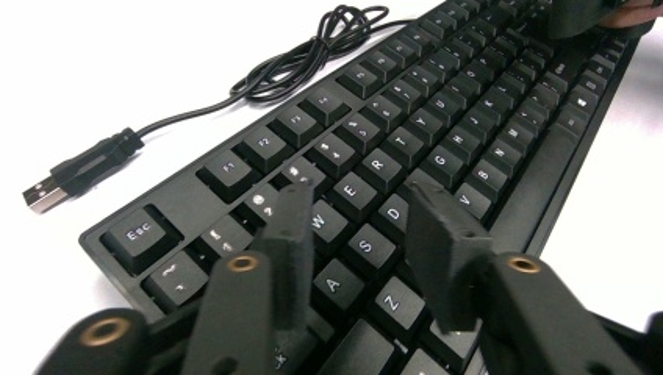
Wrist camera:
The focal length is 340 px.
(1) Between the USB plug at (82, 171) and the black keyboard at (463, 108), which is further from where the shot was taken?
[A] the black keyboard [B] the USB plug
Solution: A
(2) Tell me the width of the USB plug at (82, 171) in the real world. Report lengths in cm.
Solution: 1.3 centimetres
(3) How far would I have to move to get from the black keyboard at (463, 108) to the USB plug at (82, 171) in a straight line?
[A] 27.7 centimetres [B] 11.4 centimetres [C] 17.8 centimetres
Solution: C
